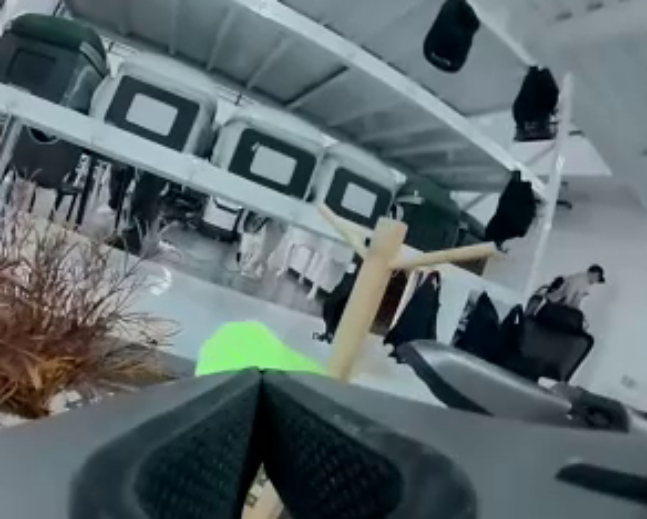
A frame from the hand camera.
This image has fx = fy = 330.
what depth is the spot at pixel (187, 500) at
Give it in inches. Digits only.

2.8

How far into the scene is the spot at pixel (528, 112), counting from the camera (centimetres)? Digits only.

102.8

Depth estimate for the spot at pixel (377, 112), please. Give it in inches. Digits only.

41.9

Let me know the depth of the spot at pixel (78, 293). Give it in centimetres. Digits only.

21.8

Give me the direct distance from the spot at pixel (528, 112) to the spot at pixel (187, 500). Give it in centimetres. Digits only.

133.0

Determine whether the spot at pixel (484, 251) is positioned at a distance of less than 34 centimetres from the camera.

yes

